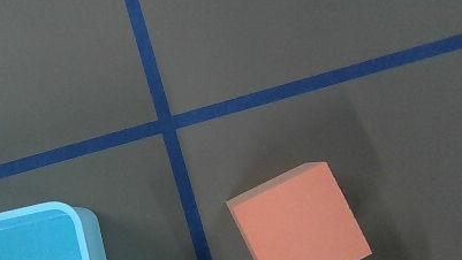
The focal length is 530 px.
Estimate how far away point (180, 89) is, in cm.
38.0
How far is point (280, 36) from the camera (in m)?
0.378
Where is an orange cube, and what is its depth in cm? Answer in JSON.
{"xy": [300, 230], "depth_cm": 31.3}
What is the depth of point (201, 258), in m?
0.373
